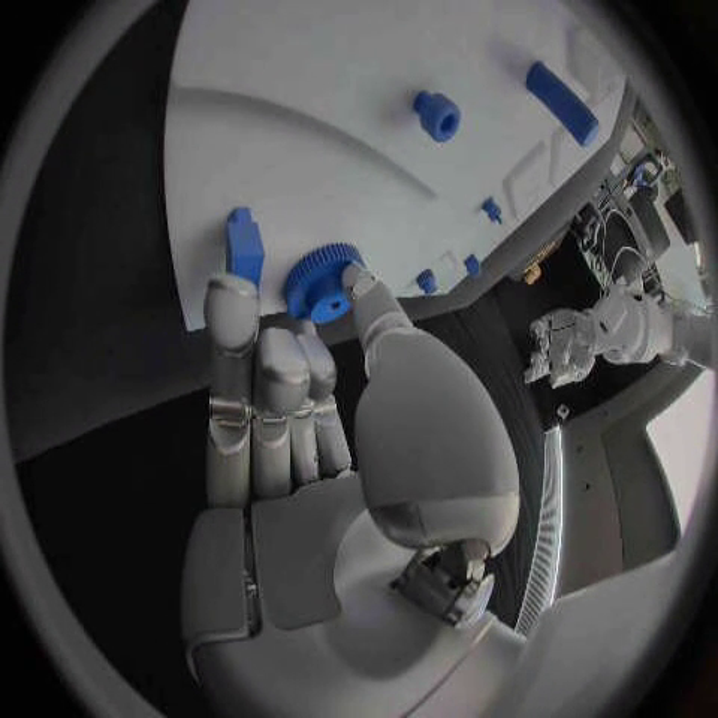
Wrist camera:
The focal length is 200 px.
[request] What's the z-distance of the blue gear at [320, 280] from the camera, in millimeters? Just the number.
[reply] 128
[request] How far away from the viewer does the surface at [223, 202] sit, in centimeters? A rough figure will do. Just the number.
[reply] 6
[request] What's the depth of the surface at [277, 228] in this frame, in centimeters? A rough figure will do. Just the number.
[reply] 9
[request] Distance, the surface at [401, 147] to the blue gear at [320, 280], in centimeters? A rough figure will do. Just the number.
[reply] 8
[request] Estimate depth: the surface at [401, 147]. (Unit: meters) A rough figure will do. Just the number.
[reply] 0.07
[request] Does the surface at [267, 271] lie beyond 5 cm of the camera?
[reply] yes
